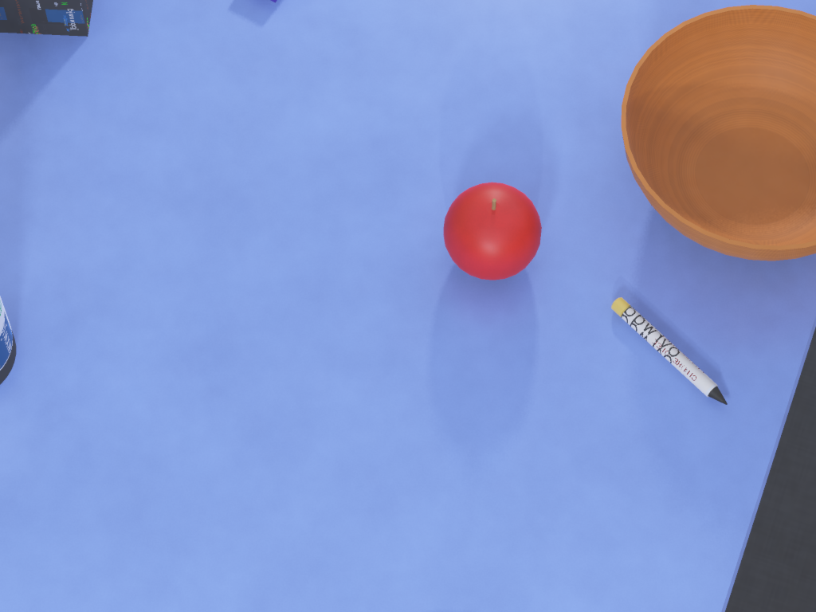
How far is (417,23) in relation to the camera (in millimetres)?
1551

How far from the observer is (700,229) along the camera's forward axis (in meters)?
1.40

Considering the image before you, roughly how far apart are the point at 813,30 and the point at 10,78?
53.7cm

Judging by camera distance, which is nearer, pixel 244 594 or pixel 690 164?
pixel 244 594

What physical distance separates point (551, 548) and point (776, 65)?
36.9 cm

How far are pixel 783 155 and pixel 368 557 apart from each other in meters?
0.39

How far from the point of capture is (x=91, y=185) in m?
1.49

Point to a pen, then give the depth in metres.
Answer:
(667, 350), 1.423 metres

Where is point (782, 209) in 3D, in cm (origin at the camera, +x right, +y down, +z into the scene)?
(24.4, -6.3, 147.6)

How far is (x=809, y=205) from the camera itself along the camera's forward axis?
4.844ft

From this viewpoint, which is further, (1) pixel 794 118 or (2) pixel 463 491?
(1) pixel 794 118

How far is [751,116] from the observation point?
1.51 metres

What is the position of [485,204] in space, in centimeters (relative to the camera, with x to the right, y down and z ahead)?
(4.9, -6.4, 141.7)

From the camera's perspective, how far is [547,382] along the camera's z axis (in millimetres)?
1423

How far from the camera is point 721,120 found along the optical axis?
1506 mm

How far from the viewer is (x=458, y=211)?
4.668ft

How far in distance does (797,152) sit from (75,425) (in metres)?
0.51
